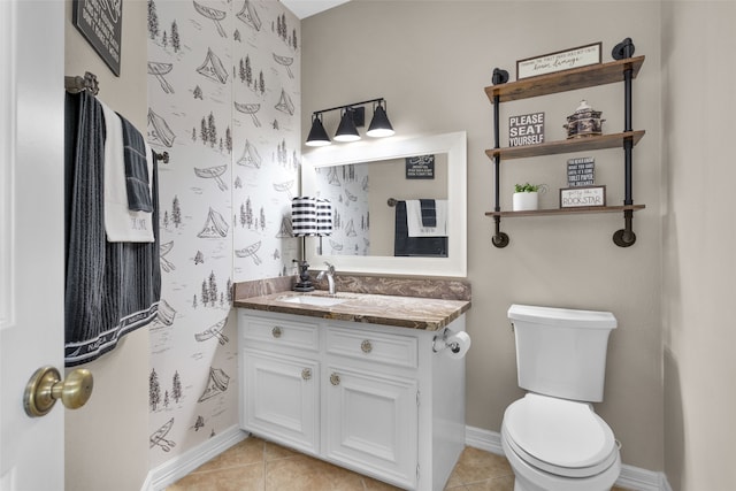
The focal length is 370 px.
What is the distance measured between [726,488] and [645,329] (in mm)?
828

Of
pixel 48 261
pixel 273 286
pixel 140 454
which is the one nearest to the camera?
pixel 48 261

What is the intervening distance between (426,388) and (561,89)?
5.36ft

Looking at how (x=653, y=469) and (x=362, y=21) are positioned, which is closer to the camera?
(x=653, y=469)

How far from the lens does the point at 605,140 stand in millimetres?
1718

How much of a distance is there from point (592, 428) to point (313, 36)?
289 cm

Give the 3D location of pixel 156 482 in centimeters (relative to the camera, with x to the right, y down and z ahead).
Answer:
(-100, 113, 175)

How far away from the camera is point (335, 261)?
2.62 m

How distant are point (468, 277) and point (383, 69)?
1463 millimetres

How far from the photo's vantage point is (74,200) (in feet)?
2.80

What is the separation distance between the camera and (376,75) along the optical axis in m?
2.46

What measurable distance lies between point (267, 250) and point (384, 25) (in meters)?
1.67

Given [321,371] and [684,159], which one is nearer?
[684,159]

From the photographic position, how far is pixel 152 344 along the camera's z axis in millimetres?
1733

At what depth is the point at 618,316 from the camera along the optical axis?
1823mm

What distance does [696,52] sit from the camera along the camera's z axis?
4.36ft

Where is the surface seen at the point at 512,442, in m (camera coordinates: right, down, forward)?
(0.56, 0.76, 1.42)

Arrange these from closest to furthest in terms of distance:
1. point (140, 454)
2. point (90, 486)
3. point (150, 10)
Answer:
point (90, 486) → point (140, 454) → point (150, 10)

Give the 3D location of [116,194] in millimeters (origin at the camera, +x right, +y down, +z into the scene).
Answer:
(-706, -142, 1034)

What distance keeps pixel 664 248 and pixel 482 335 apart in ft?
3.16

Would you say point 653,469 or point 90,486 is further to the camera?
point 653,469

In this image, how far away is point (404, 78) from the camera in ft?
7.74

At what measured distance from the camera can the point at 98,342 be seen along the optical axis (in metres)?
0.92
